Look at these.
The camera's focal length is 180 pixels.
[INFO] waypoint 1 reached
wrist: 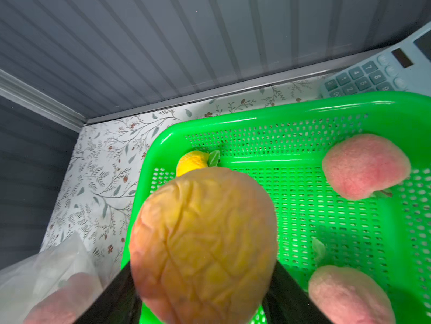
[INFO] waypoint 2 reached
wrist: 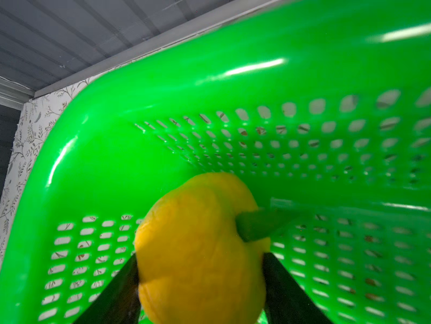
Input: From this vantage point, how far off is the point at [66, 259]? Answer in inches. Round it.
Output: 4 inches
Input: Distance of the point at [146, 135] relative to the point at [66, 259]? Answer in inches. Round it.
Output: 3 inches
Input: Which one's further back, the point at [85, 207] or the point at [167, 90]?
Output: The point at [85, 207]
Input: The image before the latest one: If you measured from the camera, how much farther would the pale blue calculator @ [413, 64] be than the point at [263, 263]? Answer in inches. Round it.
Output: 7 inches
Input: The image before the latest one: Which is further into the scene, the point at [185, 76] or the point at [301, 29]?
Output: The point at [185, 76]
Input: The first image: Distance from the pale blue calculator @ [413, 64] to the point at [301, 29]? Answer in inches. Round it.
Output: 6 inches
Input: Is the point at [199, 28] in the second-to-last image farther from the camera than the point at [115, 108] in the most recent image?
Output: Yes
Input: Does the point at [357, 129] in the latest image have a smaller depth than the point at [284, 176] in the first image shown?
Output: Yes
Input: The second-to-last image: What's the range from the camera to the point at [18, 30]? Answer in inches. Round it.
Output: 13 inches
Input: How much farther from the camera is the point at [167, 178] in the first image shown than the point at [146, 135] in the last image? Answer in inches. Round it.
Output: 9 inches
